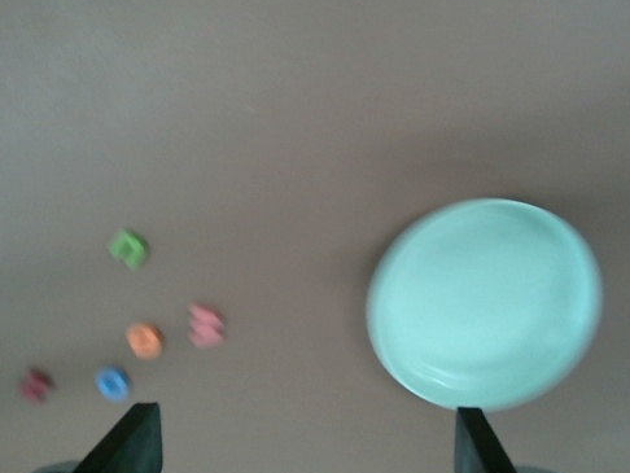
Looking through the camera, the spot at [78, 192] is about 0.422 metres away.
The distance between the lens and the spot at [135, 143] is 0.411 metres.
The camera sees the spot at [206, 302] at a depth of 0.450 metres.
